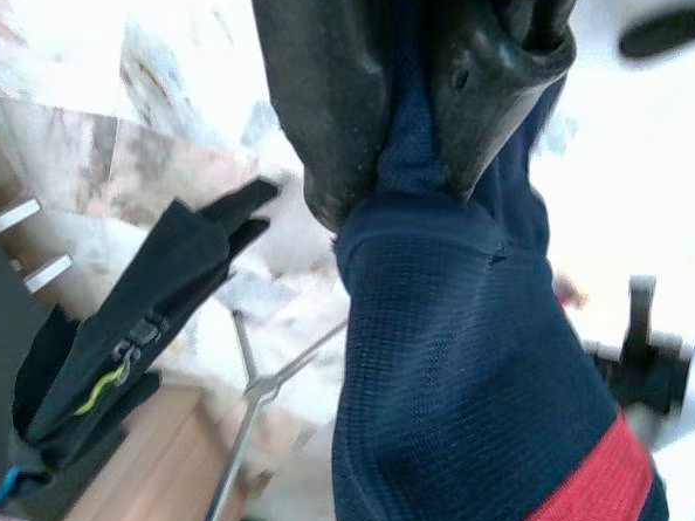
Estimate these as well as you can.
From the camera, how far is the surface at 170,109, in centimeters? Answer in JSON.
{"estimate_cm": 100.6}

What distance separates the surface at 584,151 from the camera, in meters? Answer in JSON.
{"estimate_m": 0.849}

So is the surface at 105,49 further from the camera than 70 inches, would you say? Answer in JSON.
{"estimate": false}

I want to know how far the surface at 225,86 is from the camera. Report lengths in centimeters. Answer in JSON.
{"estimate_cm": 94.3}

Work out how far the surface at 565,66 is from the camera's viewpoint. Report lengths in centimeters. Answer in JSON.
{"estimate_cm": 6.1}

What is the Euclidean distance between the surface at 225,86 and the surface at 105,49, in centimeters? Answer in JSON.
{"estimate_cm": 27.7}

